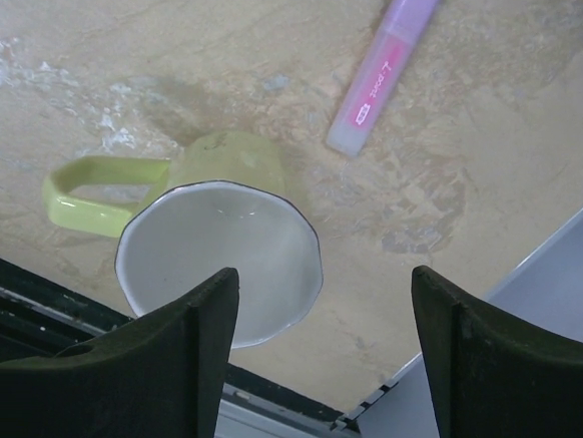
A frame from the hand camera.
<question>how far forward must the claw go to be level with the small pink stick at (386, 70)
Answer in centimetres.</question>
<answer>Something like 13.2 cm.</answer>
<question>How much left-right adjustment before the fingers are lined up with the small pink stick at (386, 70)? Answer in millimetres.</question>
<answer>I'd say 35 mm right.</answer>
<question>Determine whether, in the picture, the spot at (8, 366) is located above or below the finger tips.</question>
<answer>The spot at (8, 366) appears below the finger tips in the picture.</answer>
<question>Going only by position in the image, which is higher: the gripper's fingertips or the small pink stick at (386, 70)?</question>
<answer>The small pink stick at (386, 70) is higher in the image.</answer>
